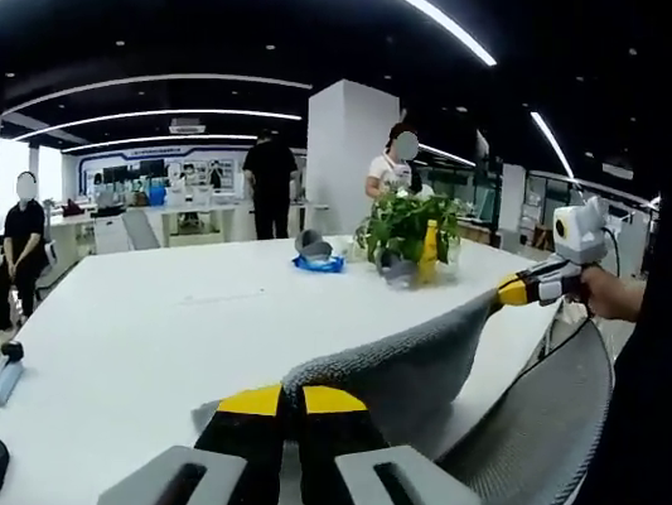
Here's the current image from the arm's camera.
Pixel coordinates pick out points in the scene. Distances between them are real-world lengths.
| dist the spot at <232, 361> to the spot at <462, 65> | 3.76m |
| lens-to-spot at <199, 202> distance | 3.09m |
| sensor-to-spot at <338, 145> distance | 3.48m |
